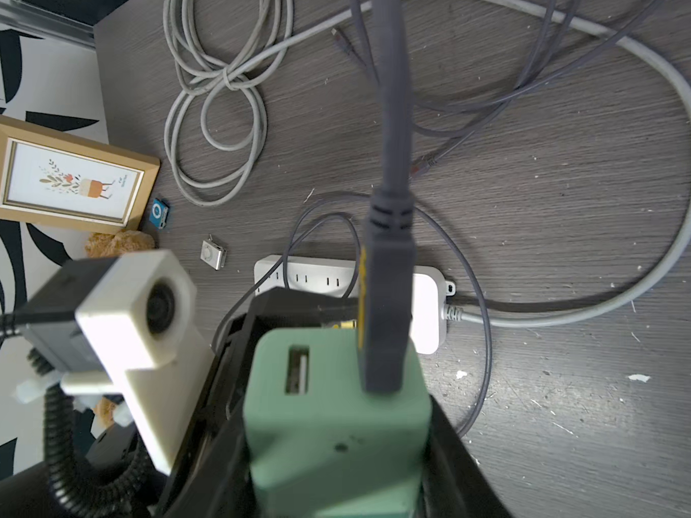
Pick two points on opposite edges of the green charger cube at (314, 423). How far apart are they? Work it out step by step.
Real size ~ 3.8 cm
Opposite edges: (244, 423), (429, 423)
Size in the image = 429 - 244 = 185 px
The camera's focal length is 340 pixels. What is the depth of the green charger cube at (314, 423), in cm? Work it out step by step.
Depth = focal length * real size / size in the image = 340 * 3.8 / 185 = 7.0 cm
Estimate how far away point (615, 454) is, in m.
0.280
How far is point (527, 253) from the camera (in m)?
0.298
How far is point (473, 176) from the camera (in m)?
0.315
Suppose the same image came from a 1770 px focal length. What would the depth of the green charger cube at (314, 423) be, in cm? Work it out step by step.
Depth = focal length * real size / size in the image = 1770 * 3.8 / 185 = 36.4 cm
